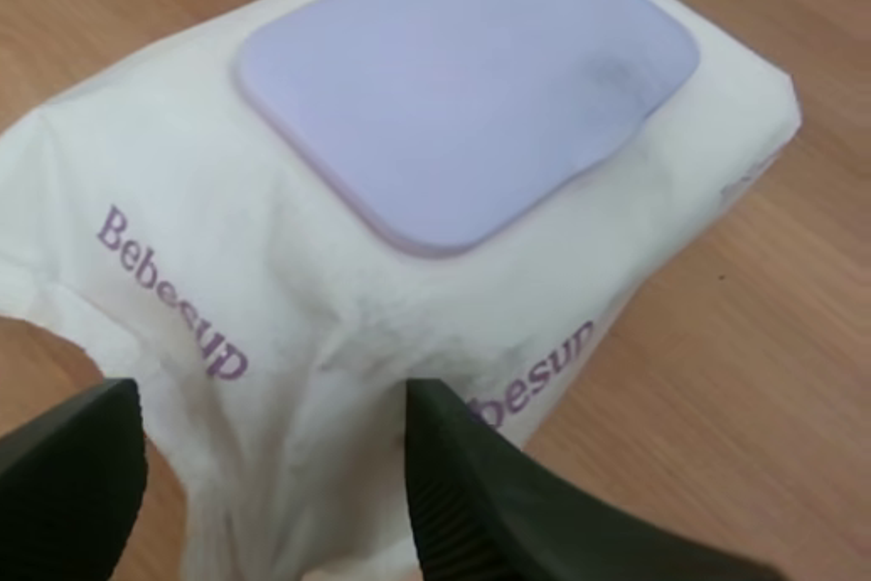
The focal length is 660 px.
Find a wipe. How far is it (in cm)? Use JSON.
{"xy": [138, 219], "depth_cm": 13.0}
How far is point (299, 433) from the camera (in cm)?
11.7
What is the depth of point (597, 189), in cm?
14.2
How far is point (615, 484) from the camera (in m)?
0.183
